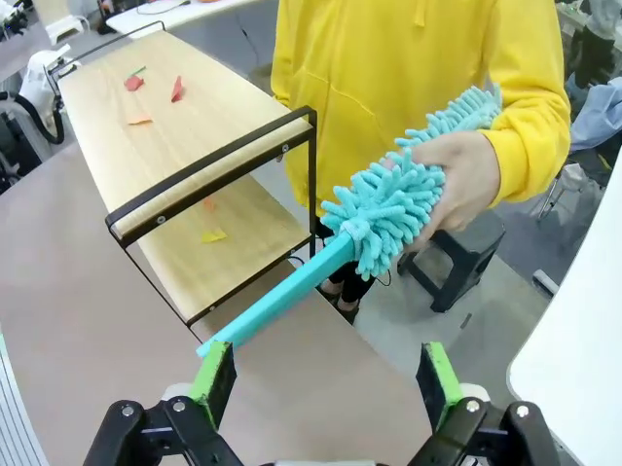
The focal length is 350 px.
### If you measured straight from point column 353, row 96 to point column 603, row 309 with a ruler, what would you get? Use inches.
About 22.4in apart.

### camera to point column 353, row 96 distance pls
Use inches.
I'd say 20.3in.

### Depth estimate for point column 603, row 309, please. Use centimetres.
Approximately 46.3cm.

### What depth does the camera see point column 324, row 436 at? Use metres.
0.454m, roughly.

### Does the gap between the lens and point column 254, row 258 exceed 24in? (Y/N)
N

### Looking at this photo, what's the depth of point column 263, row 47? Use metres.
Estimated at 2.427m.

